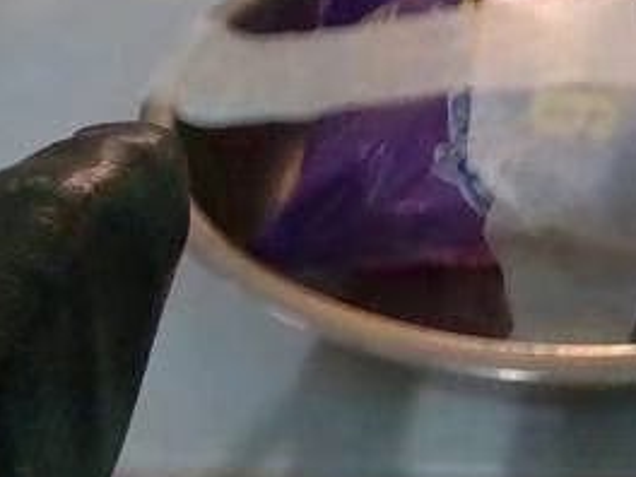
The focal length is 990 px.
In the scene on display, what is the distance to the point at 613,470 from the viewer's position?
0.15m

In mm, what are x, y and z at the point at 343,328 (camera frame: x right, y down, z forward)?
(4, 12, 134)

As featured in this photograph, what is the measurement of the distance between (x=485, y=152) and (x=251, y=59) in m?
0.06

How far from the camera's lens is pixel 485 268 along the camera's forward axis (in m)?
0.17

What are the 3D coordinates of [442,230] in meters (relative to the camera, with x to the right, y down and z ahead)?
(0.021, -0.001, 0.168)

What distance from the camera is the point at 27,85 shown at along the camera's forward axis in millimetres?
281

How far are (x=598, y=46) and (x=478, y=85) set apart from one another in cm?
2.5

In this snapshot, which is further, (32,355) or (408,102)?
(408,102)

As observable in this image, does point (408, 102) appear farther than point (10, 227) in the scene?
Yes

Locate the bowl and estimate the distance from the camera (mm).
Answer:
[564, 148], 162 mm

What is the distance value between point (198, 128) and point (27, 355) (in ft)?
0.41

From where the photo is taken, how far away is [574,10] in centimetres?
18.8

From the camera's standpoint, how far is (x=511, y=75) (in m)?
0.17

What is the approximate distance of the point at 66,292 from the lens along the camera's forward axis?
7.2 cm

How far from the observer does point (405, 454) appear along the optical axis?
15.8cm

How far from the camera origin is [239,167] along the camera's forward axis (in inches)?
7.42
